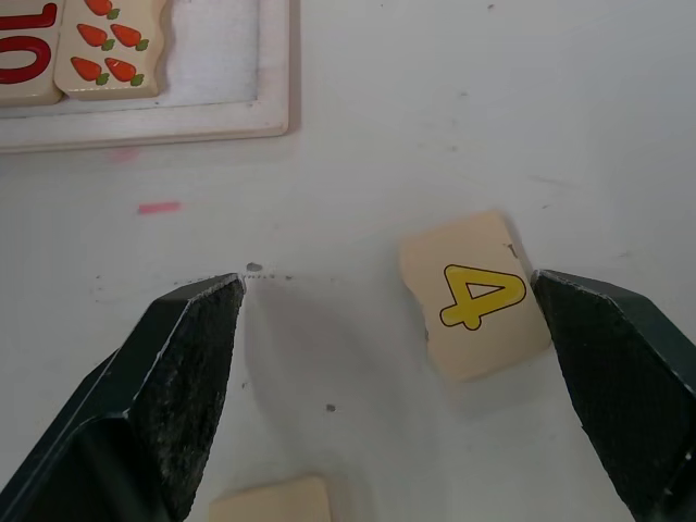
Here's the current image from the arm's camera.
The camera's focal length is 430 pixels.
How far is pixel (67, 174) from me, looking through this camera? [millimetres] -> 117mm
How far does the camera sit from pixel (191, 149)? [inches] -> 4.6in
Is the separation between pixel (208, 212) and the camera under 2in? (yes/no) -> no
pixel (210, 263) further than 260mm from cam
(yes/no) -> no
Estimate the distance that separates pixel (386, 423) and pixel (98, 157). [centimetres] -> 10.5cm
